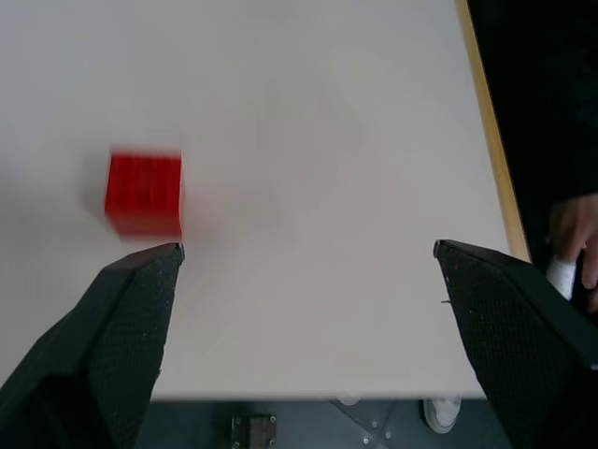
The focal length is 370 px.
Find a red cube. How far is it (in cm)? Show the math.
Position in the image: (142, 194)
Opposite edges: (106, 195), (180, 196)
Size in the image = sqrt((180 - 106)^2 + (196 - 195)^2) = 74 px
Physical size: about 3.4 cm
Depth = focal length * physical size / size in the image = 370 * 3.4 / 74 = 17.0 cm
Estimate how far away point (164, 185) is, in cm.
17.7
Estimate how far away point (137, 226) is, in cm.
18.7
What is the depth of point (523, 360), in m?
0.067
